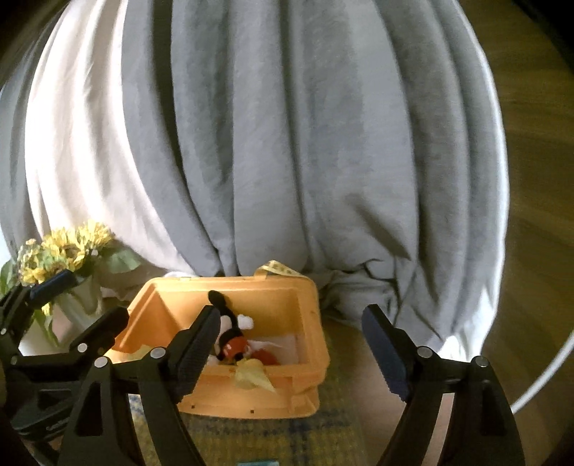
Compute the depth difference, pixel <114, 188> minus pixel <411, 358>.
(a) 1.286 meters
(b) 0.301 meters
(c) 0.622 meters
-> (b) 0.301 meters
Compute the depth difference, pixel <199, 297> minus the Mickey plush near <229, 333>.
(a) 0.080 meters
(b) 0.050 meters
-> (b) 0.050 meters
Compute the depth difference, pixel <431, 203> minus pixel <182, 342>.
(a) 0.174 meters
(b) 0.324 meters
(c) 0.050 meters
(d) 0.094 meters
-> (a) 0.174 meters
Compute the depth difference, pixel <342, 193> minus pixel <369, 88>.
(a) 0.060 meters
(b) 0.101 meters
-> (b) 0.101 meters
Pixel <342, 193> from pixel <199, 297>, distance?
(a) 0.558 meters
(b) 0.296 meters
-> (b) 0.296 meters
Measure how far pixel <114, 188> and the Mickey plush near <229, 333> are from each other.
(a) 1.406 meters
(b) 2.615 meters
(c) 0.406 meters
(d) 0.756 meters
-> (c) 0.406 meters
